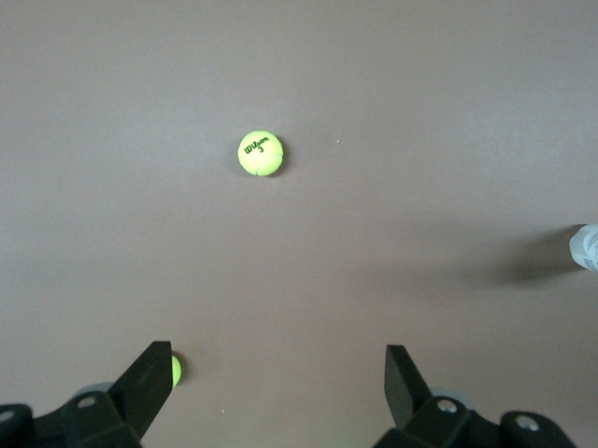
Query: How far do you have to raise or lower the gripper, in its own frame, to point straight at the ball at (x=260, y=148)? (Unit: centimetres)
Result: Up by 14.6 cm
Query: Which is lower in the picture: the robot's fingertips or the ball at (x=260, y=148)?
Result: The robot's fingertips
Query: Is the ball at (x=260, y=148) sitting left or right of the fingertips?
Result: Left
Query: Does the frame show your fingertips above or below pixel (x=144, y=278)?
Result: Below
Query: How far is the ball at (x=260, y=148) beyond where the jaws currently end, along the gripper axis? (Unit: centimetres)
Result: 38.6 cm
